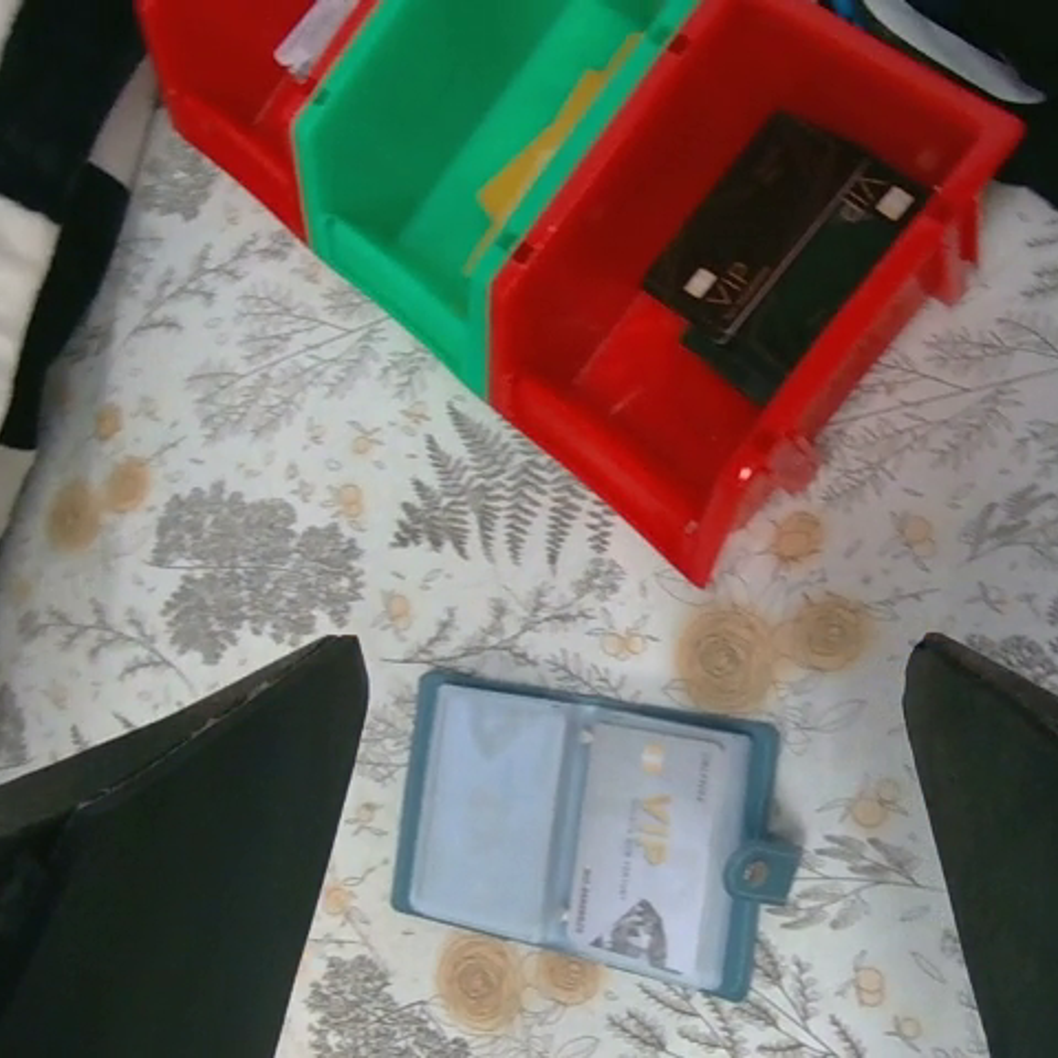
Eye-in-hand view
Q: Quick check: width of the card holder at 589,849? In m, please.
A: Probably around 0.099 m.
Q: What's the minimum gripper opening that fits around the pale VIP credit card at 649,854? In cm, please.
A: Best guess: 5.8 cm.
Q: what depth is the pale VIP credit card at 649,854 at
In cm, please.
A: I'd estimate 36.5 cm.
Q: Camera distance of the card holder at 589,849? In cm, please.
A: About 37.5 cm from the camera.
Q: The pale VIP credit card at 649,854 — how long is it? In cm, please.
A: 8.7 cm end to end.
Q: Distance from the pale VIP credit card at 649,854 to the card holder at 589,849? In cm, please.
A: Looks like 2.5 cm.
